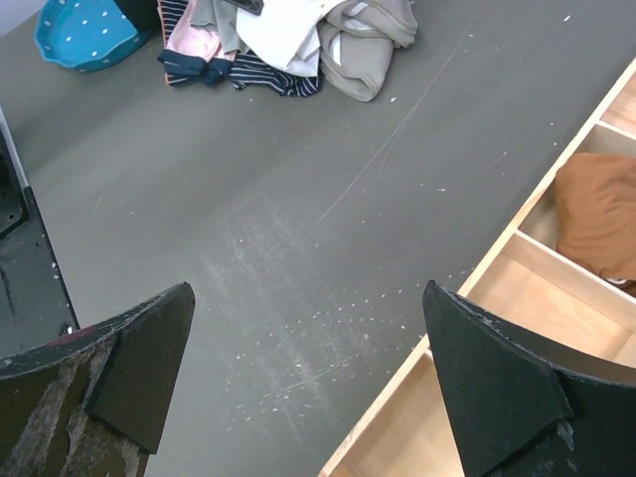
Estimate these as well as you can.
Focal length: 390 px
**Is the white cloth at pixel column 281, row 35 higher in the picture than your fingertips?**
Yes.

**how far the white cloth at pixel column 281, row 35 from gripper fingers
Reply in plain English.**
The fingertips are 34.2 cm from the white cloth at pixel column 281, row 35.

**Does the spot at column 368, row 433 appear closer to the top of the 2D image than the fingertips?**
No.

